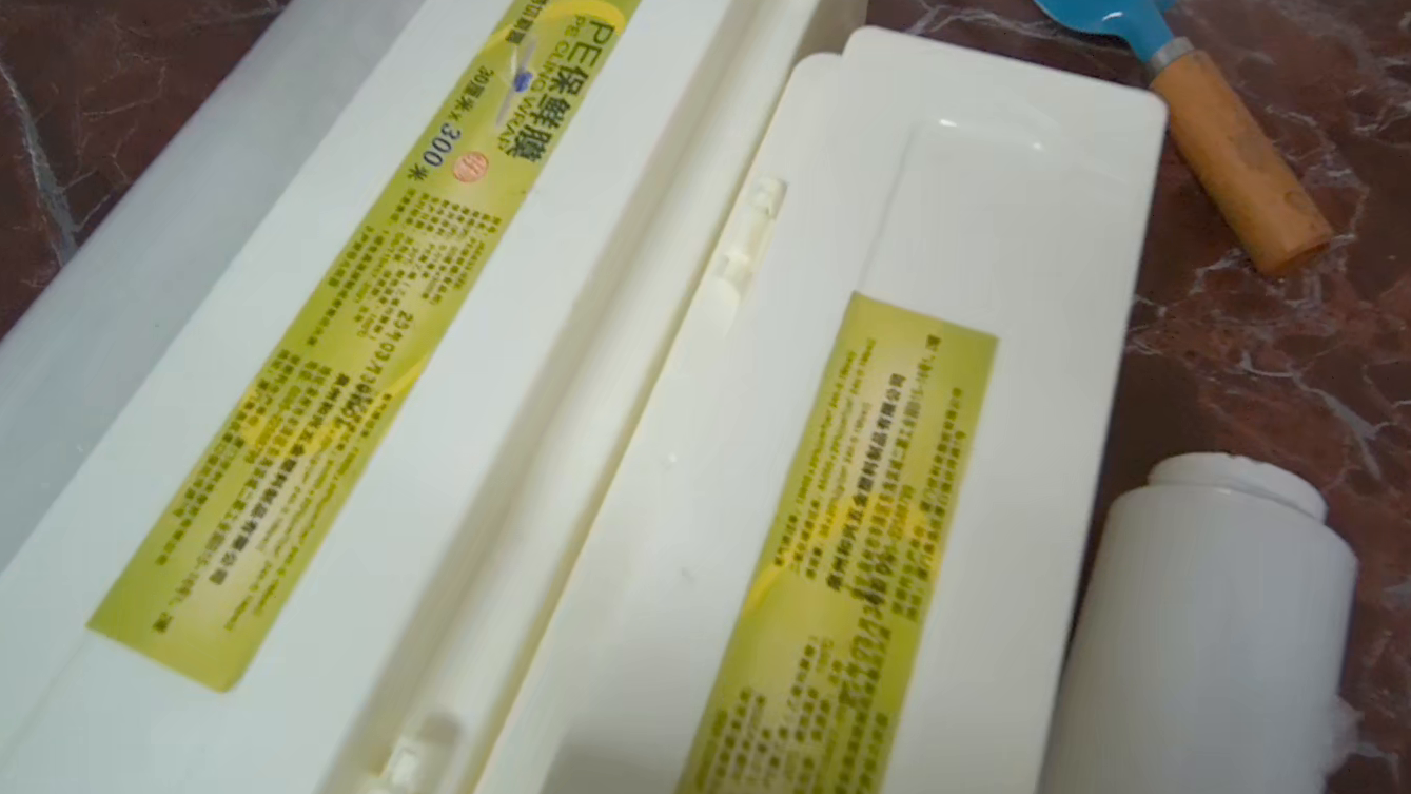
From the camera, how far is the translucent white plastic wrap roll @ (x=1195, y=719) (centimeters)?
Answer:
15.3 cm
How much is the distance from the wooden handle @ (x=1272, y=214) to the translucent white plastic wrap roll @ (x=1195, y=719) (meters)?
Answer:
0.165 m
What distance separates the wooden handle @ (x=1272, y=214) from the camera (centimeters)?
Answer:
23.2 cm
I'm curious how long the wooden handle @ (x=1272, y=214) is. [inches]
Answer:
3.2 in
